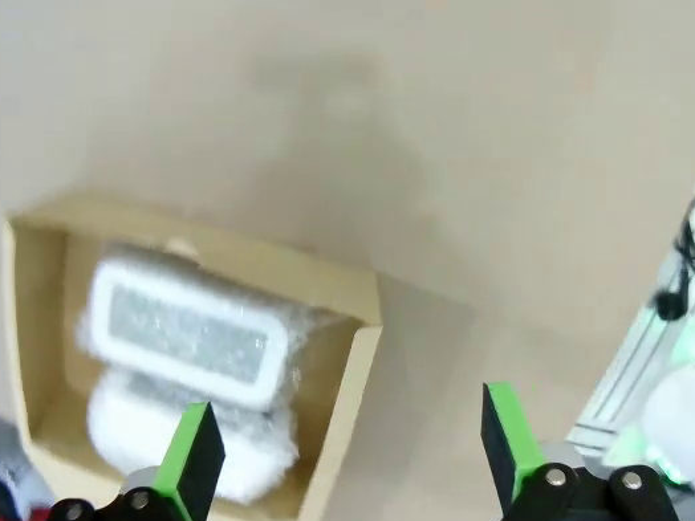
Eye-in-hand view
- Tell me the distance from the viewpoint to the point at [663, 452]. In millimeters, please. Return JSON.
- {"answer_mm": 496}
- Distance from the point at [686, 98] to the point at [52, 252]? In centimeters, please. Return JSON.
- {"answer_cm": 49.9}
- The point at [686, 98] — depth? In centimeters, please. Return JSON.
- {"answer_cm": 29.6}
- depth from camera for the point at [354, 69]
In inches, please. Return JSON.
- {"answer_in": 11.8}
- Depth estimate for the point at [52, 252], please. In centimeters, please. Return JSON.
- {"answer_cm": 31.4}
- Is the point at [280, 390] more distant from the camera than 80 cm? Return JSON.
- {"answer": false}
